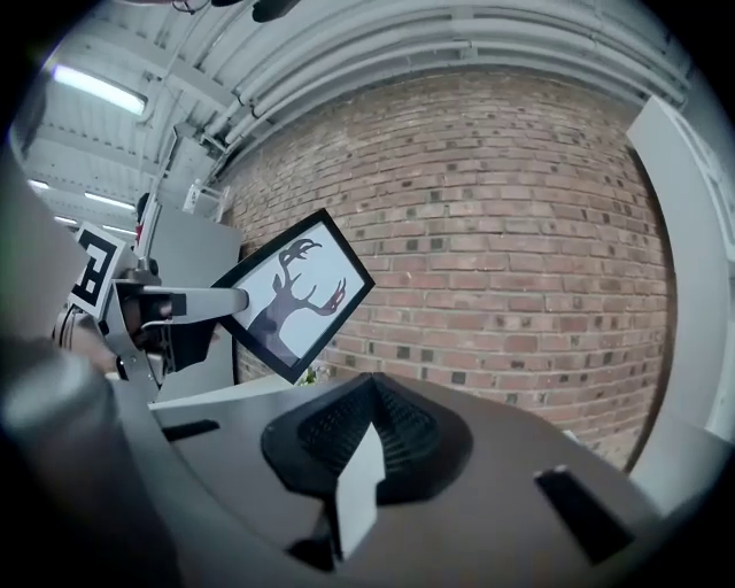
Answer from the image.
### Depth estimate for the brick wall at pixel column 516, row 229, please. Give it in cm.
42.3

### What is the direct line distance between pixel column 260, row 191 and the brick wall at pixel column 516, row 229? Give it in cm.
144.1

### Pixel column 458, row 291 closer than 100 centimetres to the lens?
Yes.

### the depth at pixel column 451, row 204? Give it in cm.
50.5

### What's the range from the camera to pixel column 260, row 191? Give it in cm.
97.7

